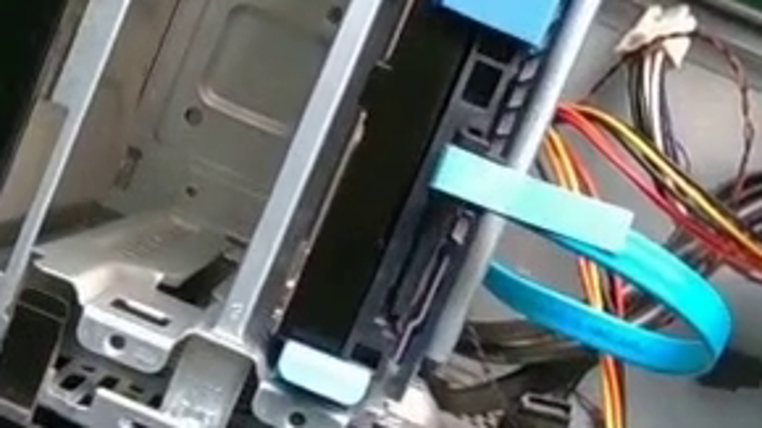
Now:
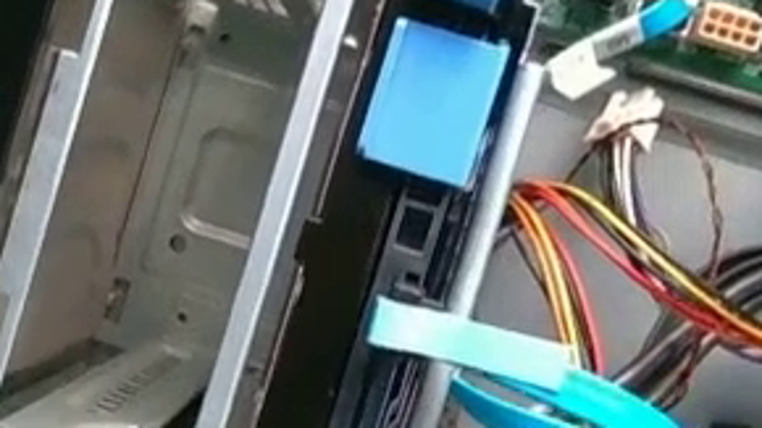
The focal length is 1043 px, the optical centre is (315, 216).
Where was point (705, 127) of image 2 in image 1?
[736, 50]
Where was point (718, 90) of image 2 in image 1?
[751, 16]
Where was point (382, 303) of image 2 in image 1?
[450, 149]
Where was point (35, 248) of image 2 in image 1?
[100, 61]
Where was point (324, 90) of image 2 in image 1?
out of view
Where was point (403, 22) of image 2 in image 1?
out of view
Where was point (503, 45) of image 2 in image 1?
out of view
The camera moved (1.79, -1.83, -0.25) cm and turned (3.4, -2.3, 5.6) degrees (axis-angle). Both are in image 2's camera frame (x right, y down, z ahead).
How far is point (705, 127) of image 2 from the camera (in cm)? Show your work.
Match in image 1: (736, 50)
Lens distortion: small
Without the rotation = (736, 50) rotated by (-3.4, 2.3, -5.6) degrees = (766, 68)
Parallax in x = 766 - 705 = 61 px
Pixels from centre = 766 - 315 = 451 px
Depth = (focal length * move right - pixels from centre * move ahead) / parallax = (1043 * 1.79 - 451 * (-0.25)) / 61 = (1866.97 - (-112.75)) / 61 = 1979.72 / 61 = 32.5 cm
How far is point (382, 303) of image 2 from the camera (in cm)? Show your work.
Match in image 1: (450, 149)
Lens distortion: small
Without the rotation = (450, 149) rotated by (-3.4, 2.3, -5.6) degrees = (488, 196)
Parallax in y = 196 - 303 = -107 px
Pixels from centre = 196 - 216 = -20 px
Depth = (focal length * move down - pixels from centre * move ahead) / parallax = (1043 * (-1.83) - (-20) * (-0.25)) / (-107) = (-1908.69 - 5) / (-107) = -1913.69 / (-107) = 17.9 cm
